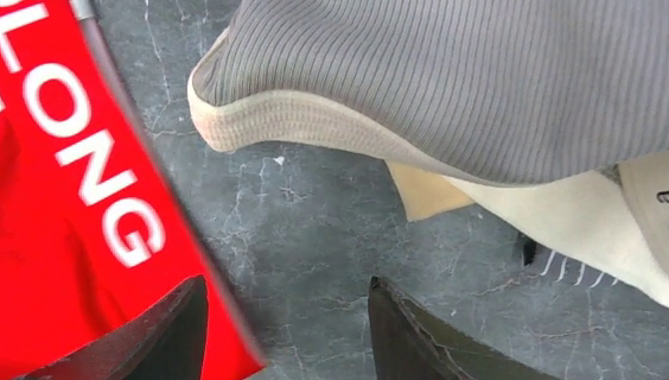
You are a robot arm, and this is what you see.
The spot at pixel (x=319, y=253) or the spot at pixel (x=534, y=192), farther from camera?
the spot at pixel (x=319, y=253)
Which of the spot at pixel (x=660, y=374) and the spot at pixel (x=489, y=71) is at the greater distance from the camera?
the spot at pixel (x=660, y=374)
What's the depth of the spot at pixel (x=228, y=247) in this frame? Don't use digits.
eighteen centimetres
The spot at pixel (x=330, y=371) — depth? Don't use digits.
eighteen centimetres
